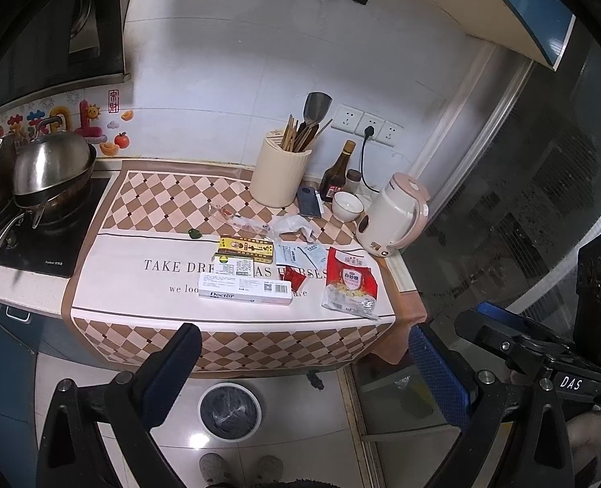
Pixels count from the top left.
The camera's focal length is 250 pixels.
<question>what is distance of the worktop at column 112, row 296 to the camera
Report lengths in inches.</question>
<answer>Maybe 17.2 in.</answer>
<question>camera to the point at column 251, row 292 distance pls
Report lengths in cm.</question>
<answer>I'd say 54.6 cm.</answer>
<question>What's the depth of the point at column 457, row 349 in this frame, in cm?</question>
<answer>67.0 cm or so.</answer>
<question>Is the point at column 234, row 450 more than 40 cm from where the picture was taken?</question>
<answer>yes</answer>
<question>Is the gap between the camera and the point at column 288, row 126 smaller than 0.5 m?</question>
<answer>no</answer>
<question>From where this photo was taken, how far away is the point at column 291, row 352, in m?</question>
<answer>Roughly 0.628 m.</answer>
